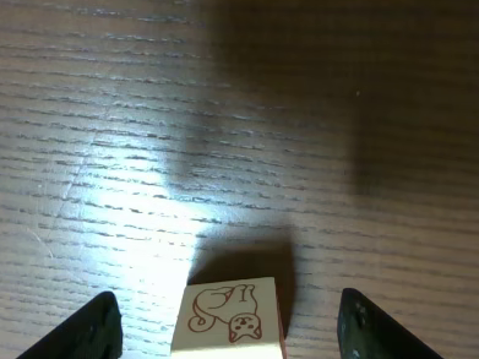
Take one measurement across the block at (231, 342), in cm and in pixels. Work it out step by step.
Physical size: about 2.9 cm
Opposite edges: (172, 348), (282, 338)
Apparent size = sqrt((282 - 172)^2 + (348 - 338)^2) = 110 px
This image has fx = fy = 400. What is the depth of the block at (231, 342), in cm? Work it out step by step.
Depth = focal length * physical size / apparent size = 400 * 2.9 / 110 = 10.5 cm
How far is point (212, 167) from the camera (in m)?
0.117
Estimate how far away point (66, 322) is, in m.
0.075
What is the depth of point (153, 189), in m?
0.121
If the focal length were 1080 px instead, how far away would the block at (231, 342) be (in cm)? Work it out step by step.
Depth = focal length * physical size / apparent size = 1080 * 2.9 / 110 = 28.5 cm
